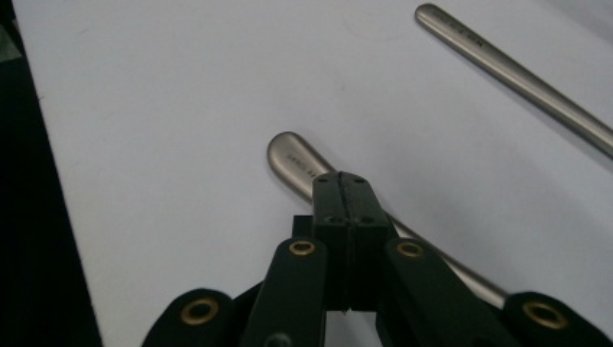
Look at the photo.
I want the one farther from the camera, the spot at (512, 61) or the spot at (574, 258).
The spot at (512, 61).

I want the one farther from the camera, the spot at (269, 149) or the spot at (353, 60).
The spot at (353, 60).

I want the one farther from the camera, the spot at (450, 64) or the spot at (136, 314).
The spot at (450, 64).

